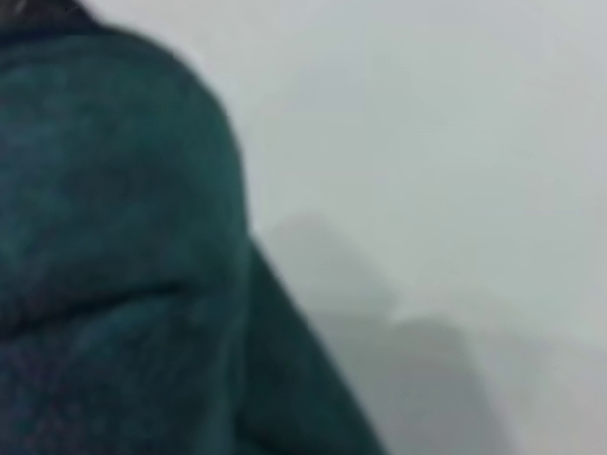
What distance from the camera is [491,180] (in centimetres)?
33.1

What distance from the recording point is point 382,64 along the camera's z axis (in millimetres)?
388

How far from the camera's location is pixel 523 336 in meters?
0.286

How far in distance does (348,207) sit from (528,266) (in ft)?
0.226

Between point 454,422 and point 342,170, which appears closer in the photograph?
point 454,422

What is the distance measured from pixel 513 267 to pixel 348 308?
52mm

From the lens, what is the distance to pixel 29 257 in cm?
11.6

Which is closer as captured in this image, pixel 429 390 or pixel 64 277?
pixel 64 277

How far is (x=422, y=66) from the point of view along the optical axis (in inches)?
14.99

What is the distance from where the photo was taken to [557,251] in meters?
0.303

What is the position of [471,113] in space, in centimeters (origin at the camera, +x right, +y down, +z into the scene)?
(5.9, -4.0, 35.5)

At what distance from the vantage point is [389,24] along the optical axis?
40.4 centimetres

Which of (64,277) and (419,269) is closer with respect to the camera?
(64,277)

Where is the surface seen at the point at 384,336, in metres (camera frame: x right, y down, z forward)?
(0.024, 0.033, 0.301)

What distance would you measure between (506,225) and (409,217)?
33mm

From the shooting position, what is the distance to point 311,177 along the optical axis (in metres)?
0.358

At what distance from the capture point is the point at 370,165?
0.352 meters

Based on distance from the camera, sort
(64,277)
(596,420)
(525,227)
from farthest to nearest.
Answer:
(525,227), (596,420), (64,277)

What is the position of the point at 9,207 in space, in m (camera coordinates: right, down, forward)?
(-0.032, -0.002, 0.117)

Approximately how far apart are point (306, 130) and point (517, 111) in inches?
3.06

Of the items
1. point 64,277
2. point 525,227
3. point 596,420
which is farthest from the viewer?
point 525,227

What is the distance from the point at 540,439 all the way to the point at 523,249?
67 mm

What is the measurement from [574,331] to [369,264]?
0.071 m
